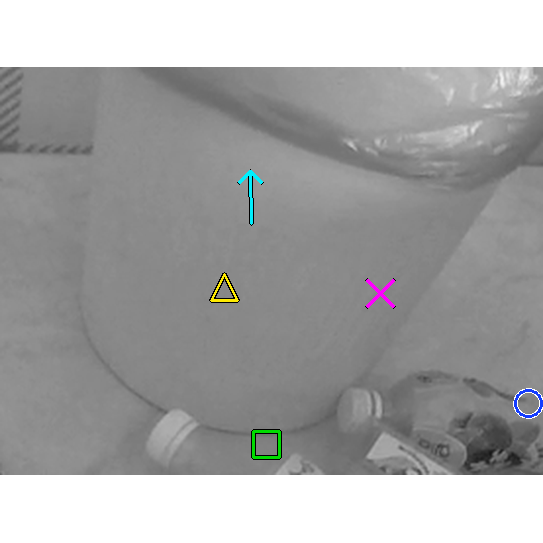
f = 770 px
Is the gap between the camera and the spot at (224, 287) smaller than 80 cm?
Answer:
Yes.
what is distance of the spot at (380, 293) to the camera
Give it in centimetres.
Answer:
42.4 cm.
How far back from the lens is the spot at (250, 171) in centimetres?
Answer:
35.3 cm.
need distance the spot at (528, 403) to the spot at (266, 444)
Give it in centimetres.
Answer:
18.1 cm.
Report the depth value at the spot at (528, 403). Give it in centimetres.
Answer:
51.4 cm.
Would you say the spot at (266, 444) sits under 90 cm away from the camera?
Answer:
Yes.
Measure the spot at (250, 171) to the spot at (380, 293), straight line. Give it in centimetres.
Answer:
11.5 cm.
